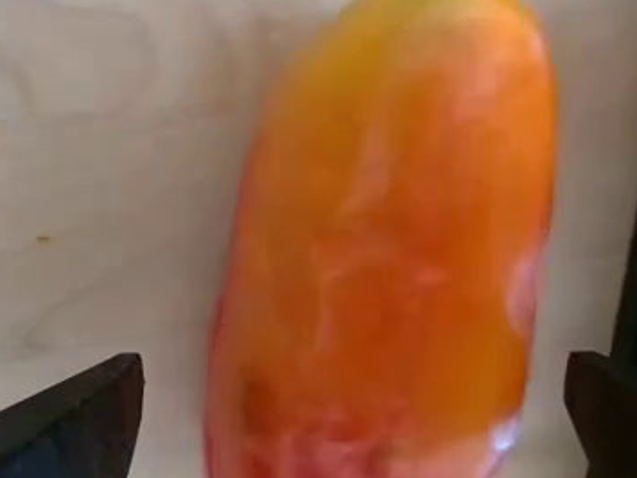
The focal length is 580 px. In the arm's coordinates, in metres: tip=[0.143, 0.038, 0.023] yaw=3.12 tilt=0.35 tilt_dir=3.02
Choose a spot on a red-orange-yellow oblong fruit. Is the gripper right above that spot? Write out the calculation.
Red-orange-yellow oblong fruit: at (375, 320)
Going straight down, the gripper lands at: (352, 375)
Error right in the picture ≈ 0.001 m
Error up in the picture ≈ 0.014 m
Picture right, in the arm's axes = (cos(yaw), sin(yaw)) = (cos(3.12), sin(3.12)) = (-1.000, 0.022)
Picture up, in the arm's axes = (-sin(yaw), cos(yaw)) = (-0.022, -1.000)
Move = error right × picture right + error up × picture up = 0.001 × (-1.000, 0.022) + 0.014 × (-0.022, -1.000) = (-0.001, -0.014) m
Target = tip + move = (0.143, 0.038) + (-0.001, -0.014) = (0.142, 0.024) m
Length of the move = √((-0.001)² + (-0.014)²) = 0.014 m
Lined up (within 0.02 m)? 0.014 < 0.02, so yes
